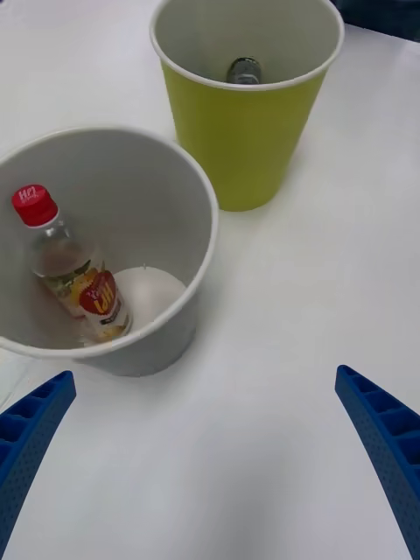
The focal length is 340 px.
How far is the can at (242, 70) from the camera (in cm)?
45.3
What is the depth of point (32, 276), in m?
0.342
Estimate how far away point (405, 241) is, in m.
0.496
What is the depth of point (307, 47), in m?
0.409
